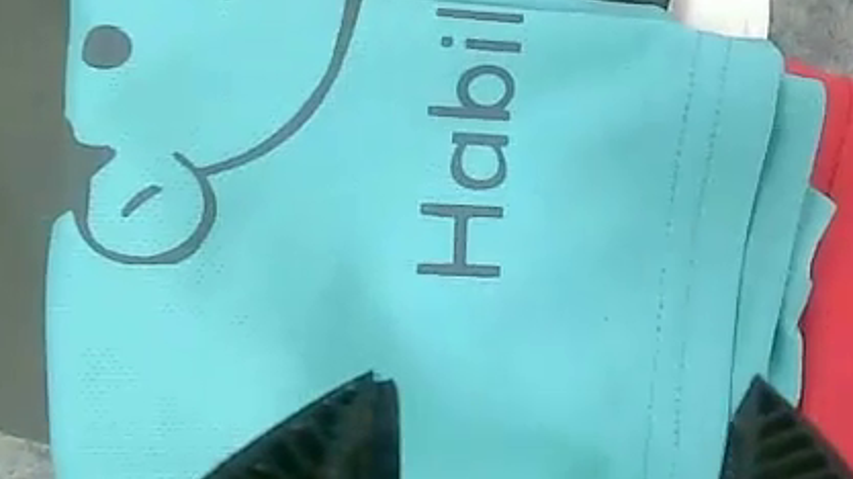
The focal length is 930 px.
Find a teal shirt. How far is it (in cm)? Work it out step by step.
Location: (481, 193)
Opposite edges: (47, 281), (776, 351)
Size in pixels = √((776 − 47)² + (351 − 281)²) = 732 px
True size ≈ 16.4 cm
Depth = focal length × true size / size in pixels = 930 × 16.4 / 732 = 20.8 cm
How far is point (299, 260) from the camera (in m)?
0.20
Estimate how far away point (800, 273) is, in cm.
23.0
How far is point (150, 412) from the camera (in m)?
0.20
